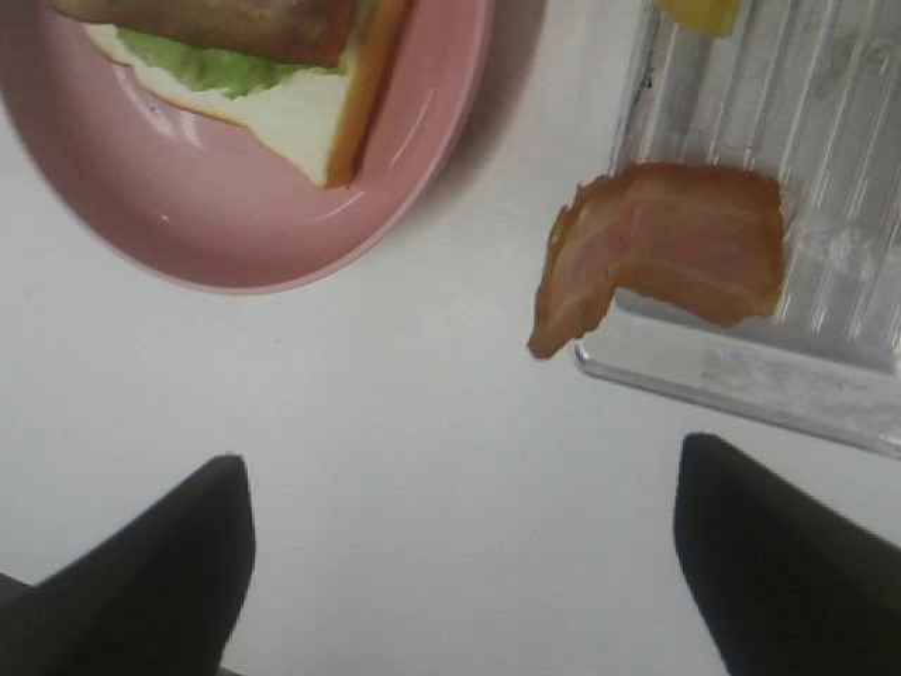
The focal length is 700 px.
### So in this frame, is the gripper off to the left or the right of the crust at (376, 49)?
(A) right
(B) left
A

### Up or down: where is the plate at (176, 186) in the image relative to the crust at (376, 49)?
(A) down
(B) up
A

### The bacon strip at (683, 235) needs to end up where the crust at (376, 49) is; how far left/right, up/down and forward/back should it go by the camera's axes?
(A) left: 101 millimeters, then down: 64 millimeters, then forward: 9 millimeters
(B) left: 101 millimeters, then up: 64 millimeters, then forward: 9 millimeters
(C) right: 101 millimeters, then up: 64 millimeters, then forward: 9 millimeters
(D) right: 101 millimeters, then down: 64 millimeters, then forward: 9 millimeters
B

### quick one: does the tray at (793, 99) have to move left or right to line up with the gripper?
(A) right
(B) left
B

### To avoid a collision with the plate at (176, 186), should the gripper sidestep left or right?
(A) right
(B) left
A

### Which vertical image direction gets the gripper out of the way of the tray at (793, 99)?
(A) up
(B) down
B

